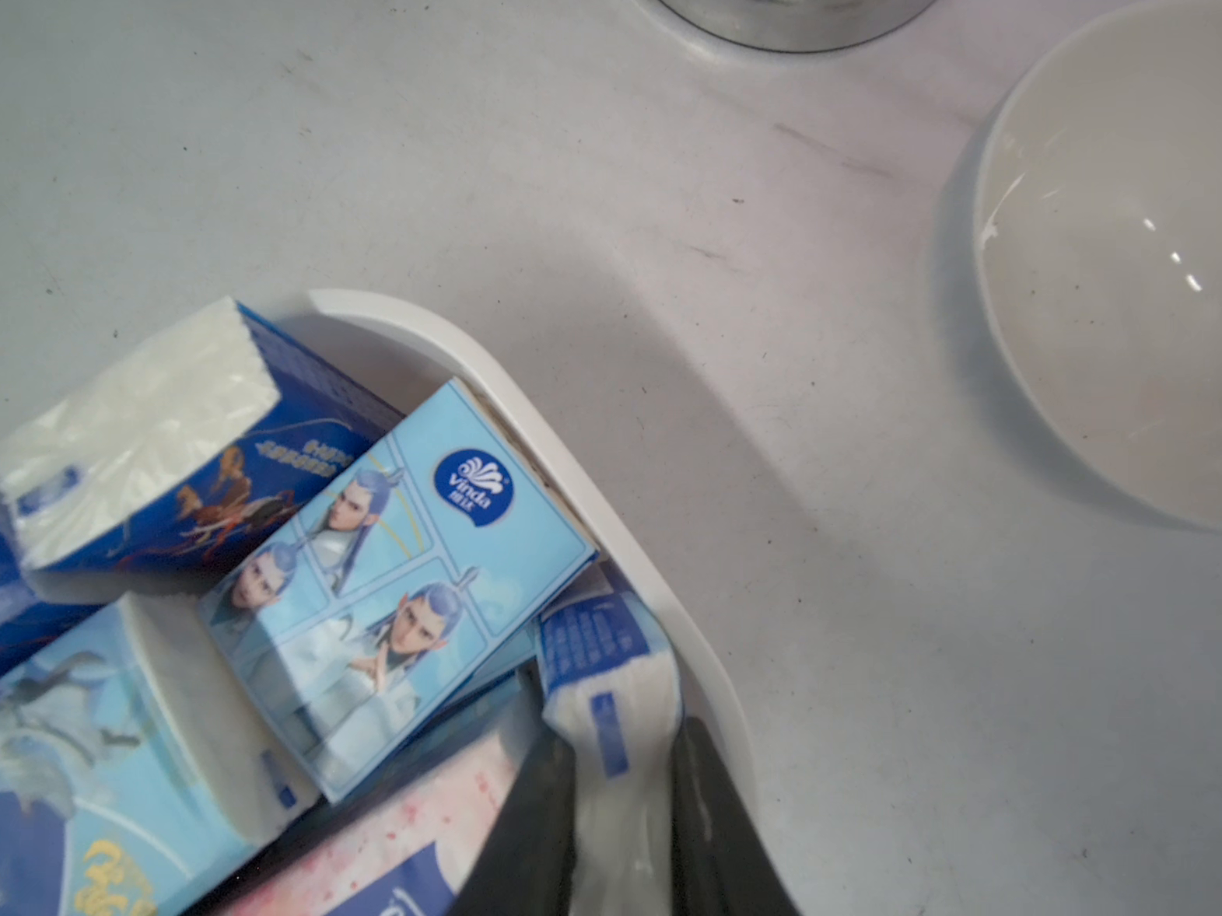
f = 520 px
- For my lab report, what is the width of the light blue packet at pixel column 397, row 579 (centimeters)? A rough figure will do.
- 5 centimeters.
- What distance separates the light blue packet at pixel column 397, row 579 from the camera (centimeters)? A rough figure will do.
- 11 centimeters.
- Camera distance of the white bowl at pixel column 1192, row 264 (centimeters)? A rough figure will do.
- 18 centimeters.
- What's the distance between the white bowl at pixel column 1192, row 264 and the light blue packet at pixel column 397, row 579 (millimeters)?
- 275 millimeters.
